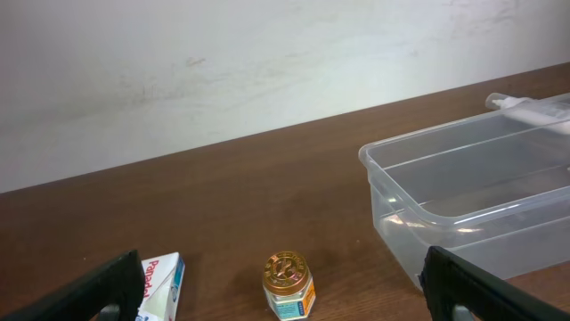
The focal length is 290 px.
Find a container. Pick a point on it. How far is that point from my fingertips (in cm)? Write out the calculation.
Where the fingertips would meet: at (283, 263), depth ≈ 9.5 cm
Container: at (288, 277), depth ≈ 23.6 cm
Forward = object depth - fingertip depth = 23.6 - 9.5 = 14.1 cm
Right of the fingertips ≈ 0.2 cm
Down from the fingertips ≈ 6.1 cm
Total distance = √(forward² + right² + down²) = √(14.1² + 0.2² + 6.1²) = 15.4 cm
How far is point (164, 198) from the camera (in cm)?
46.8
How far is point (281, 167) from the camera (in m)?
0.49
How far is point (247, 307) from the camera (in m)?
0.28
